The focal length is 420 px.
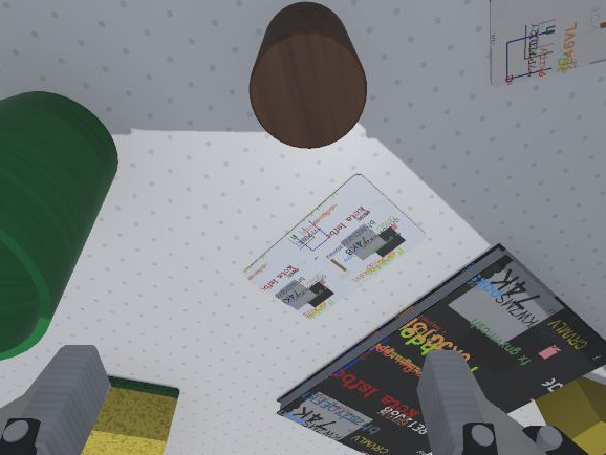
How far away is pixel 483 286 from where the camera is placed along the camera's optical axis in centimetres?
22.2

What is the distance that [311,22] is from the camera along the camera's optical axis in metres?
0.119

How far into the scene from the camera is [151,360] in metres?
0.272

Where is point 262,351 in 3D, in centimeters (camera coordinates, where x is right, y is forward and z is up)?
(-2.6, 26.8, -7.9)

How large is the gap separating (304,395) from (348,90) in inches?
8.65

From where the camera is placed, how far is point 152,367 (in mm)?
276

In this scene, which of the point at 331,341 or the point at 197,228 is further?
the point at 331,341

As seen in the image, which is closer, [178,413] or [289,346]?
[289,346]

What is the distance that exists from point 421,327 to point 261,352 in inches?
3.99

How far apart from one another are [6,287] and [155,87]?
0.094 metres

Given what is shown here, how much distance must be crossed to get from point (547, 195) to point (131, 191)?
0.200 metres

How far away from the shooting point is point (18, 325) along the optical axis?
5.60 inches

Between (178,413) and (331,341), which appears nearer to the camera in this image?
(331,341)

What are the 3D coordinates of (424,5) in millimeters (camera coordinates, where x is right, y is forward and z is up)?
(45, 155, 82)

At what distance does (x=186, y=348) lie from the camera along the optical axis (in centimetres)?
26.6

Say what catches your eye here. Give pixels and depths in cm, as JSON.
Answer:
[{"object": "sponge", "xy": [128, 432], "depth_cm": 25.6}, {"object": "cylinder", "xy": [307, 78], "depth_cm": 11.6}, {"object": "cup", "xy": [35, 211], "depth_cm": 12.1}, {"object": "book", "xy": [464, 318], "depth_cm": 23.6}, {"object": "block", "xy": [587, 415], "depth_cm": 26.3}, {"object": "card", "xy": [336, 248], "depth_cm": 21.9}]

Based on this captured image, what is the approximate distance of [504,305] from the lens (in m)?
0.231

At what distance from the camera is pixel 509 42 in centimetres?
16.1
